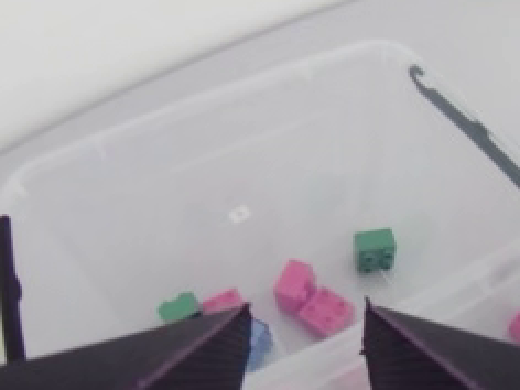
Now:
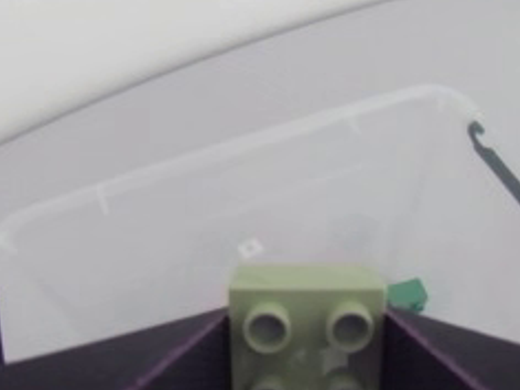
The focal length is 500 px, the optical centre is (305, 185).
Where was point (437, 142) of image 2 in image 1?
[386, 92]
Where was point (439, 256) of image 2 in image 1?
[406, 200]
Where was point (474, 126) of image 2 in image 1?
[415, 69]
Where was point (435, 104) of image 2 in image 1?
[379, 56]
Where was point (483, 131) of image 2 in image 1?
[424, 73]
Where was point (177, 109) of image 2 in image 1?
[170, 104]
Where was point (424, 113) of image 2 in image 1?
[372, 66]
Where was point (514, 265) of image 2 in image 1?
[466, 190]
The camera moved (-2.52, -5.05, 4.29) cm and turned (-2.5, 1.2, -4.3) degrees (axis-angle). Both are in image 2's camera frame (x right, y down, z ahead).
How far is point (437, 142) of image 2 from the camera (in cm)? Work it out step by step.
Match in image 1: (386, 92)
Lens distortion: small
With the camera's turn undone = (386, 92) rotated by (2.5, -1.2, 4.3) degrees = (384, 76)
Shift in y = 76 - 142 = -66 px
Pixels from centre = 76 - 185 = -109 px
Depth = (focal length * move down - pixels from centre * move ahead) / shift = (500 * (-5.05) - (-109) * 4.29) / (-66) = (-2525 - (-467.61)) / (-66) = -2057.39 / (-66) = 31.2 cm
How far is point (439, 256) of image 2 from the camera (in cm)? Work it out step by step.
Match in image 1: (406, 200)
Lens distortion: small
With the camera's turn undone = (406, 200) rotated by (2.5, -1.2, 4.3) degrees = (395, 185)
Shift in y = 185 - 256 = -71 px
Pixels from centre = 185 - 185 = 0 px
Depth = (focal length * move down - pixels from centre * move ahead) / shift = (500 * (-5.05) - 0 * 4.29) / (-71) = (-2525 - 0) / (-71) = -2525 / (-71) = 35.6 cm
